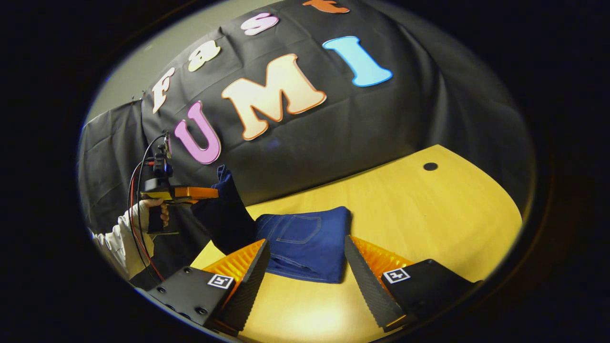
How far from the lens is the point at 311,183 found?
64.9 cm

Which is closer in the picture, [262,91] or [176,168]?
[262,91]

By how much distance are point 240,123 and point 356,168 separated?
0.52 meters

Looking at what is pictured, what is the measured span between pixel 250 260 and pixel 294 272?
24.9cm

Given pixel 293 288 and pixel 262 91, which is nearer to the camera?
pixel 293 288

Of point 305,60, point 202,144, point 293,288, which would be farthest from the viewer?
point 202,144

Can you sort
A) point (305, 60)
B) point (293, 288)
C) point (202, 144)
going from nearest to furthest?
point (293, 288) → point (305, 60) → point (202, 144)

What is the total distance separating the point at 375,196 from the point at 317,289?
33.6cm

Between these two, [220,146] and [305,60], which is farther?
[220,146]

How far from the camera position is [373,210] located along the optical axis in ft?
1.25

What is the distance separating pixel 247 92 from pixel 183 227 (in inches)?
41.73

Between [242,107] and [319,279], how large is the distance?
26.59 inches

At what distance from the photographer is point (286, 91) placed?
1.573 feet

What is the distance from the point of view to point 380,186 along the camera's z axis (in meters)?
0.46

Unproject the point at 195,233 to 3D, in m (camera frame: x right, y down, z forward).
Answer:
(-0.802, 0.480, 0.808)

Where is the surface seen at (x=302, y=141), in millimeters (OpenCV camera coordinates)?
(-12, -142, 555)

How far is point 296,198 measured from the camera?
0.65 m

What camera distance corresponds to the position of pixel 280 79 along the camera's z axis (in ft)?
1.51

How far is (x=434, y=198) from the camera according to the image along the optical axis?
0.29 meters

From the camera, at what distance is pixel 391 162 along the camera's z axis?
21.78 inches

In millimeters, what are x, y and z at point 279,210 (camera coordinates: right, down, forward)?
(-110, 168, 614)

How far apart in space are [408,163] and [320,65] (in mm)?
531

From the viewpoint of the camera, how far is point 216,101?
0.51m
